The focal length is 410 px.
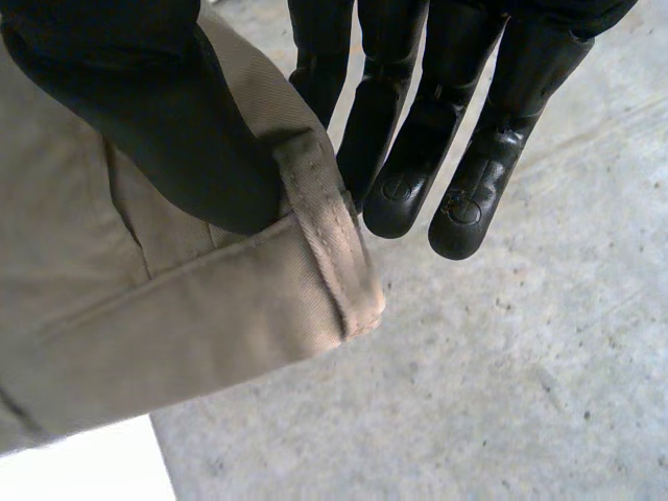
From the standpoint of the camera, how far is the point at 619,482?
0.562m

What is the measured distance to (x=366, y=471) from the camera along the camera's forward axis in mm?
592

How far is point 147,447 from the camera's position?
0.597 m

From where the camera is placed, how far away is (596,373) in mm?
597

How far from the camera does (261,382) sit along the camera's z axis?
0.633 meters

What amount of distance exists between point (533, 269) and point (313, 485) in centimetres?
46.5

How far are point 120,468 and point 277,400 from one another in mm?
222

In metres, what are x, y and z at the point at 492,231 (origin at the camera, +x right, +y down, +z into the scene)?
(0.260, -0.026, 0.659)

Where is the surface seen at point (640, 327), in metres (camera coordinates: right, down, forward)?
(0.461, 0.119, 0.605)

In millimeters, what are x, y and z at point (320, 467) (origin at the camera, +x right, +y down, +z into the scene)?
(-14, 322, 599)

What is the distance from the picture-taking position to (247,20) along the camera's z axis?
0.802 meters

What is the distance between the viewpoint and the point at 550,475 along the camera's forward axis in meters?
0.571

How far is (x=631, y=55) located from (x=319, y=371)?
0.751 m

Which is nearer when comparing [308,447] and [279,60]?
[308,447]

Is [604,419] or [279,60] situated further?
[279,60]

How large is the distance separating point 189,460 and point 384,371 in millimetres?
324

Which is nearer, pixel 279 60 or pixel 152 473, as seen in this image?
pixel 152 473

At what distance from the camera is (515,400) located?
0.599 m

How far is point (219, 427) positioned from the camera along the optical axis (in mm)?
623

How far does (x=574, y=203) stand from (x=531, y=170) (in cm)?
8.4

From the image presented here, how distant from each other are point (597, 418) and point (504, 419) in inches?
5.11
